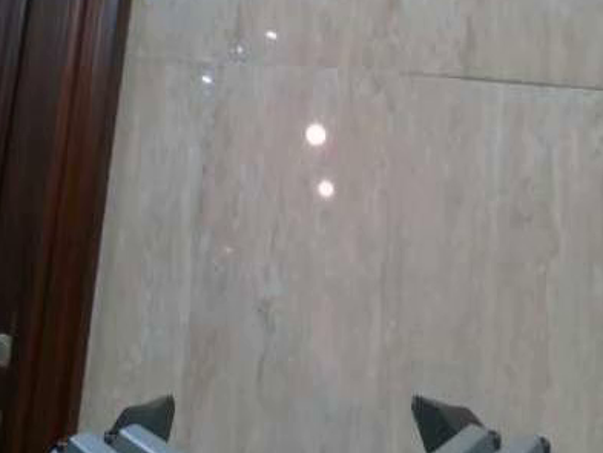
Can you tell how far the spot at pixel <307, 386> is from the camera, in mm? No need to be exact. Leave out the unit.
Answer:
380
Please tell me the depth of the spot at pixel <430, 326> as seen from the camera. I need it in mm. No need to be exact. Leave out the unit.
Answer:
381
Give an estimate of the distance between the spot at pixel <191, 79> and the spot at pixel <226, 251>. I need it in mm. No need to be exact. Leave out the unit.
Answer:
120
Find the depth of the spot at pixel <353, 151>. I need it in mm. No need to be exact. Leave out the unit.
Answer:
408
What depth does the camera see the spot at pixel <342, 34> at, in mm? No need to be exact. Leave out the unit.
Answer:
426
